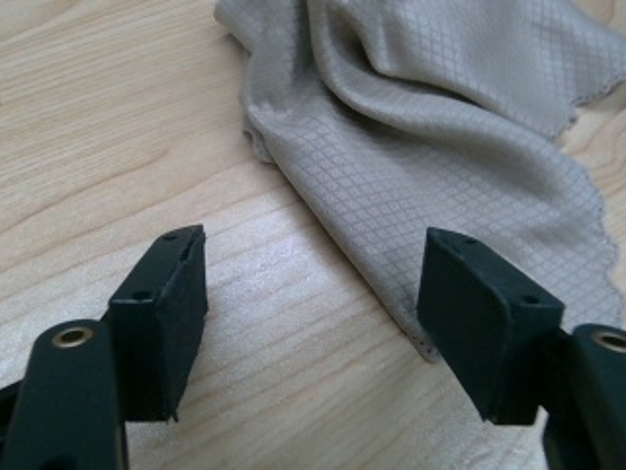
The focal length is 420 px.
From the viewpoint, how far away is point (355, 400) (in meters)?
0.10

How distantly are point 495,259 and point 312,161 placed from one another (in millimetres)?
47

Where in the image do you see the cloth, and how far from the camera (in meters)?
(445, 167), 0.117 meters

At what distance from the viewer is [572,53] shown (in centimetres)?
15.9

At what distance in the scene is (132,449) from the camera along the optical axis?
0.09 metres

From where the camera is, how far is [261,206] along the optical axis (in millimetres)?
123

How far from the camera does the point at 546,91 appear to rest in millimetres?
155

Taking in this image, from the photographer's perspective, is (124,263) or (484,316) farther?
(124,263)

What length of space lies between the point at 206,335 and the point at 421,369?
2.07 inches

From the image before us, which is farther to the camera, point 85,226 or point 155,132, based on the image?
point 155,132

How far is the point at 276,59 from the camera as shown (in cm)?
12.9

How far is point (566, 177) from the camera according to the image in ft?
0.37

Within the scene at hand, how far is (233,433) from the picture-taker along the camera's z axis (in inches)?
3.58

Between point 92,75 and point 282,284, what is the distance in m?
0.10

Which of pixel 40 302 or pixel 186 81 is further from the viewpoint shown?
pixel 186 81

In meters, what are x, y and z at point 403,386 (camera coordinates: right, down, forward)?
(0.021, 0.036, 0.102)

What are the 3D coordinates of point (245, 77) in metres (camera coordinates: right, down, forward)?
(-0.022, -0.052, 0.137)

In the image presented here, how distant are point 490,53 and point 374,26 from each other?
36 millimetres
